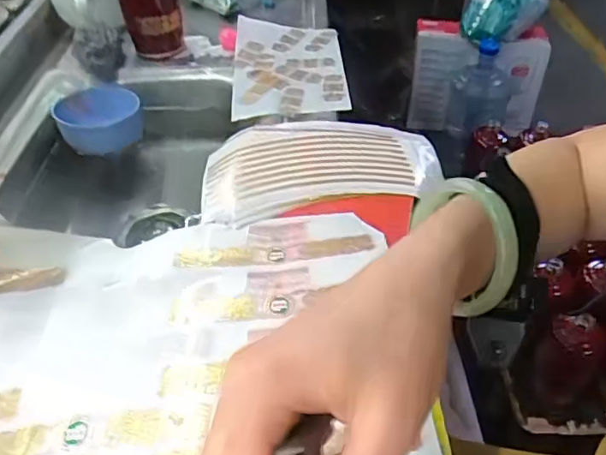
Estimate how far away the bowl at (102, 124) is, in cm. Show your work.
Opposite edges: (52, 116), (143, 116)
Physical size ≈ 12.7 cm
Size in pixels = 143 - 52 = 91 px
Focal length ≈ 550 px
Distance from the camera = focal length × physical size / size in pixels = 550 × 12.7 / 91 = 76.8 cm
